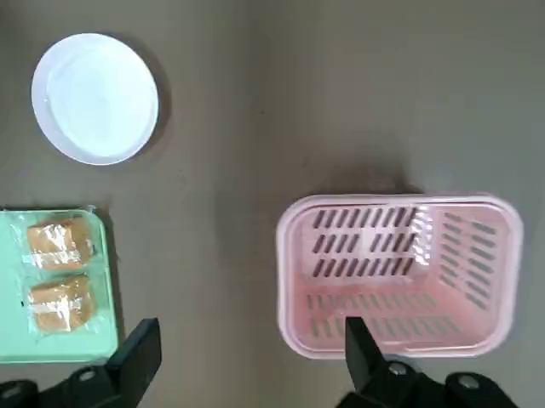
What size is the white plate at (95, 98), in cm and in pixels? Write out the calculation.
True span ~ 18.6 cm
Opposite edges: (94, 34), (94, 164)
Apparent span = 164 - 34 = 130 px
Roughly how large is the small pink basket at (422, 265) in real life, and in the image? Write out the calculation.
True span ~ 28.2 cm
Opposite edges: (279, 277), (517, 275)
Apparent span = sqrt((517 - 279)**2 + (277 - 275)**2) = 238 px
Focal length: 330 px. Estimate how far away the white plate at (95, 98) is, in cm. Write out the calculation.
Depth = focal length * true span / apparent span = 330 * 18.6 / 130 = 47.2 cm
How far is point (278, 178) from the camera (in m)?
0.51
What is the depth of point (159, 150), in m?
0.51
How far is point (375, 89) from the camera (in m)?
0.49
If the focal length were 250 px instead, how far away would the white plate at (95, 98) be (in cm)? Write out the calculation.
Depth = focal length * true span / apparent span = 250 * 18.6 / 130 = 35.8 cm
